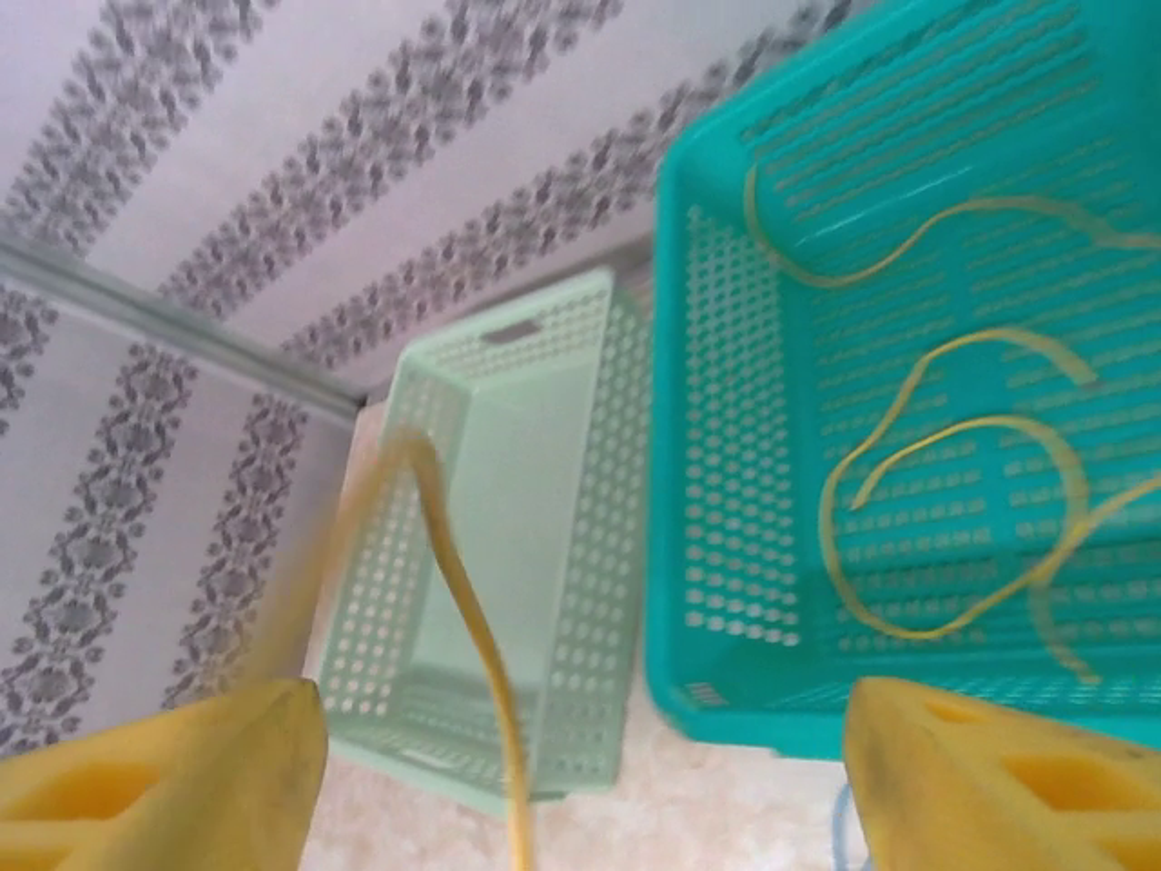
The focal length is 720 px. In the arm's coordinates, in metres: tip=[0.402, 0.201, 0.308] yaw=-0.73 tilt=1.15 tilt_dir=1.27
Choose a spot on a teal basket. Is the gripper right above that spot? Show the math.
Teal basket: at (936, 104)
Going straight down, the gripper lands at: (1085, 801)
Gap right in the image: about 0.048 m, after correcting for the viewing angle (in raw pixels, the point is left of the landing spot)
Gap up in the image: about 0.335 m
Image right, in the arm's axes = (cos(yaw), sin(yaw)) = (cos(-0.73), sin(-0.73)) = (0.745, -0.667)
Image up, in the arm's axes = (-sin(yaw), cos(yaw)) = (0.667, 0.745)
Move = gap right * image right + gap up * image up = 0.048 * (0.745, -0.667) + 0.335 * (0.667, 0.745) = (0.259, 0.218) m
Target = tip + move = (0.402, 0.201) + (0.259, 0.218) = (0.661, 0.419) m
Distance to move = sqrt(0.259^2 + 0.218^2) = 0.339 m
Lined up (within 0.02 m)? 0.339 >= 0.02, so no
